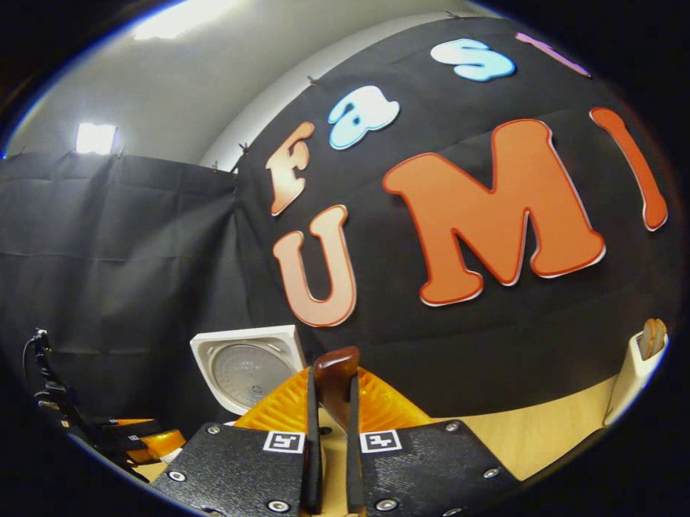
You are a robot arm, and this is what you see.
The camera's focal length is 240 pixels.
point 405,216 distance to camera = 0.43 meters
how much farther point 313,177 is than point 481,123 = 0.28 meters
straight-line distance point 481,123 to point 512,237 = 0.25 meters
